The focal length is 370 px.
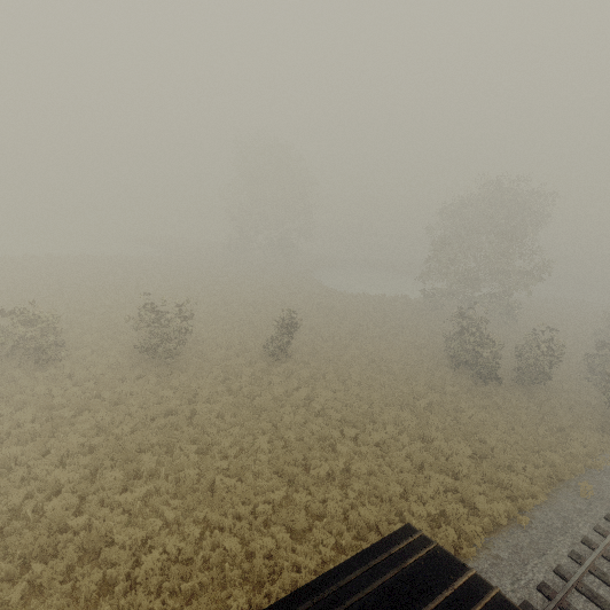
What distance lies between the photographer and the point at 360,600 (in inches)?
164

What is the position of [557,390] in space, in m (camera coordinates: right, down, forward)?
(16.62, 5.62, 23.92)

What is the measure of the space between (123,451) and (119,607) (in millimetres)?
5439

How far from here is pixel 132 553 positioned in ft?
32.7

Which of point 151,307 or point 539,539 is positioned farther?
point 151,307

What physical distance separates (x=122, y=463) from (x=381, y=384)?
14.1 meters

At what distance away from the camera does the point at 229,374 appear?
65.8 ft

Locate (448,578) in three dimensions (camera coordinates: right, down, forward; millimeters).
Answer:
(1775, 3368, 4496)

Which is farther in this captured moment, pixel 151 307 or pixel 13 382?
pixel 151 307

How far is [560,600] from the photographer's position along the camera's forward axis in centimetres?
949

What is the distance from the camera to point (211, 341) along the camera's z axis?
24298mm

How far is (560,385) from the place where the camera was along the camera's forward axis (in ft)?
81.2

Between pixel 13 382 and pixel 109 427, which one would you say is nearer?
pixel 109 427

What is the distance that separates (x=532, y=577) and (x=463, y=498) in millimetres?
3417

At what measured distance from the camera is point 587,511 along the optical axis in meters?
13.2

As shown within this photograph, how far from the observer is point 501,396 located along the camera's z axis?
22.5 meters

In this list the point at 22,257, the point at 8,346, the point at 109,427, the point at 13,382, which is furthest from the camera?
the point at 22,257

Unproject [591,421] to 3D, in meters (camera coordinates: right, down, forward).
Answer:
(16.21, 6.60, 20.60)

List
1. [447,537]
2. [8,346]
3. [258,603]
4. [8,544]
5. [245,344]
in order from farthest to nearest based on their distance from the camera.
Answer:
[245,344], [8,346], [447,537], [8,544], [258,603]

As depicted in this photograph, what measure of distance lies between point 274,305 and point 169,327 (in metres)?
14.4

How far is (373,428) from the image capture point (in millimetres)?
17417
